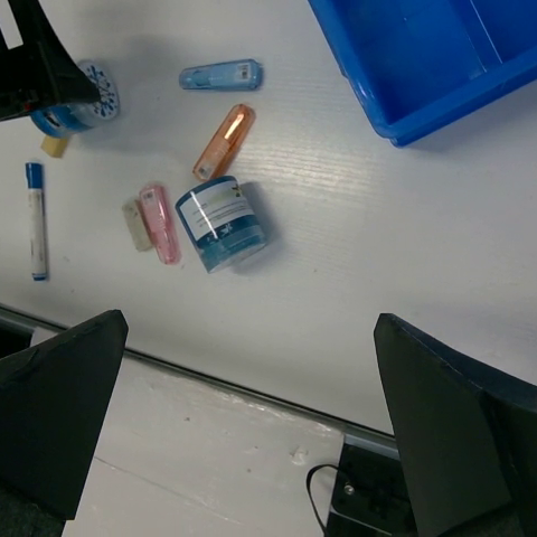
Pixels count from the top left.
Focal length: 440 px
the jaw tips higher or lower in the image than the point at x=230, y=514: higher
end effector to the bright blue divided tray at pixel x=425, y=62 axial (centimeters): 28
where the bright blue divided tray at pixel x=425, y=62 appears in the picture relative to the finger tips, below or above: above
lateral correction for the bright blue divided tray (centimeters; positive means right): 14
